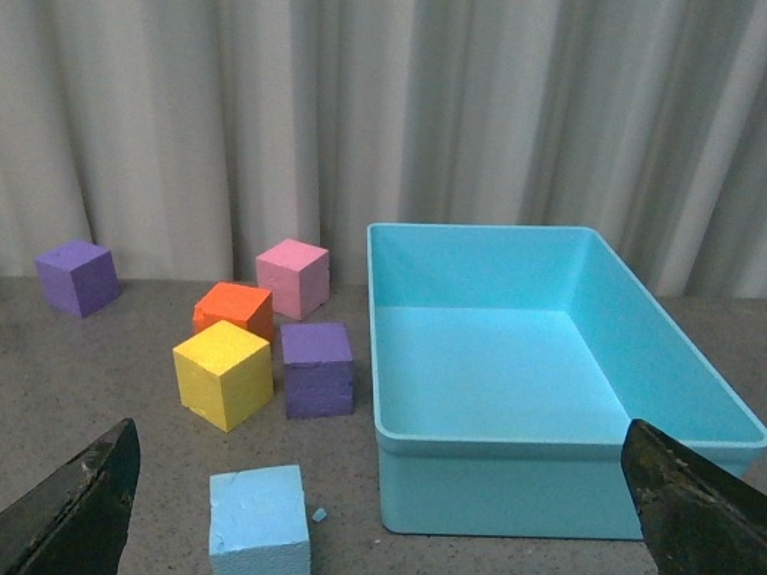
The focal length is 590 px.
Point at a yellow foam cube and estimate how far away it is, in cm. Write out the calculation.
Pixel: (223, 363)
Edge pixels: (217, 323), (234, 428)
Span in pixels = √((234 − 217)² + (428 − 323)²) = 106 px
Physical span ≈ 9.2 cm
Depth = focal length × physical span / span in pixels = 590 × 9.2 / 106 = 51.2 cm
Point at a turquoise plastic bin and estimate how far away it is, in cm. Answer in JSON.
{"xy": [521, 347], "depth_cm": 60.1}
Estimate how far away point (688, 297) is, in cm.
70.2
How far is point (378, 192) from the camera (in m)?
0.699
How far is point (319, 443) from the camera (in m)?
0.486
